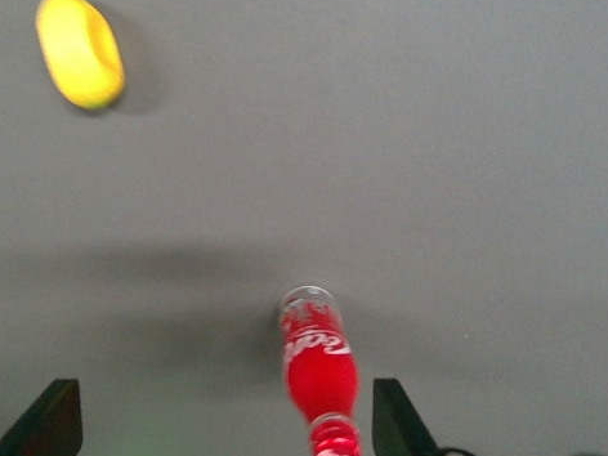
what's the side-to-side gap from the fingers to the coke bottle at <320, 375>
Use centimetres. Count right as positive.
5.2
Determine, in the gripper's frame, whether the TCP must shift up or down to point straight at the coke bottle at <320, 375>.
down
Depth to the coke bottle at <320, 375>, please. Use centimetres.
31.4
